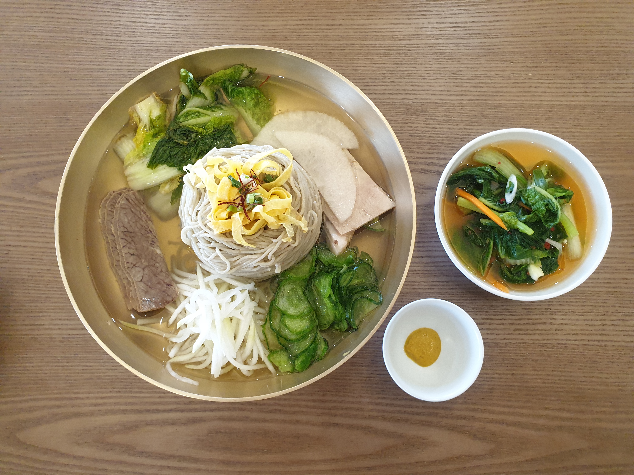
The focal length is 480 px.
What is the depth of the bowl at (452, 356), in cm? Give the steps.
Opposite edges: (433, 298), (433, 401)
Physical size ≈ 7.7 cm
Size in pixels = 401 - 298 = 103 px
Depth = focal length × physical size / size in pixels = 480 × 7.7 / 103 = 35.9 cm
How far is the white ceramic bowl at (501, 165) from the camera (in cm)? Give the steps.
Opposite edges: (434, 214), (611, 214)
Physical size ≈ 13.4 cm
Size in pixels = 611 - 434 = 177 px
Depth = focal length × physical size / size in pixels = 480 × 13.4 / 177 = 36.3 cm
